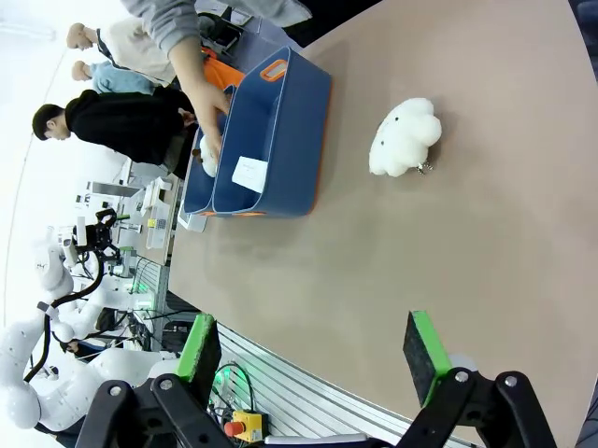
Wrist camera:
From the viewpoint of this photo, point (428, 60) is 377 mm away.
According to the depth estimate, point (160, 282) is 1787 mm from the camera.
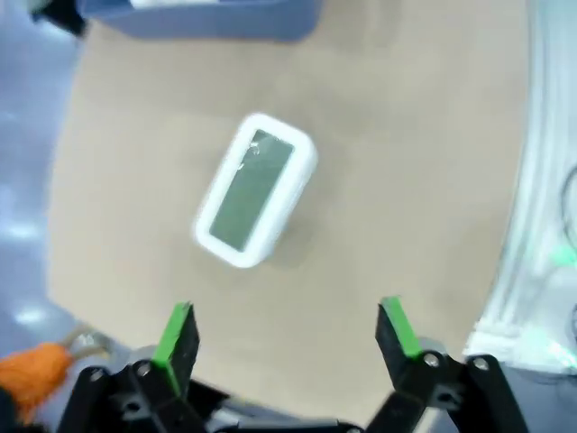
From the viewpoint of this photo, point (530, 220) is 397 mm away.
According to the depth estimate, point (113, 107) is 374 mm from the camera.
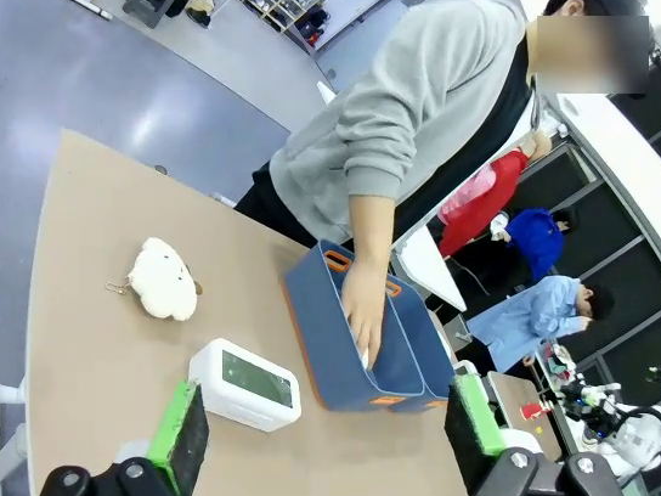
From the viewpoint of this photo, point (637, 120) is 3434 mm away.
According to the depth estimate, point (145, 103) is 2153 mm from the camera.
